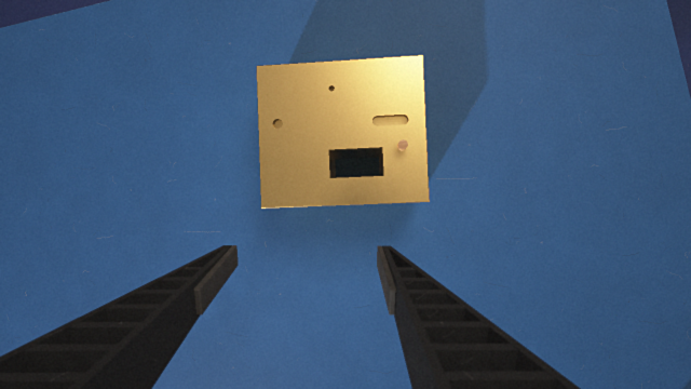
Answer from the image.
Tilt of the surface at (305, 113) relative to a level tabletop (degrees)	0
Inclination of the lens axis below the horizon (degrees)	87
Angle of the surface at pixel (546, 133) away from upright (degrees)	90
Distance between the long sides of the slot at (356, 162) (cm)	2
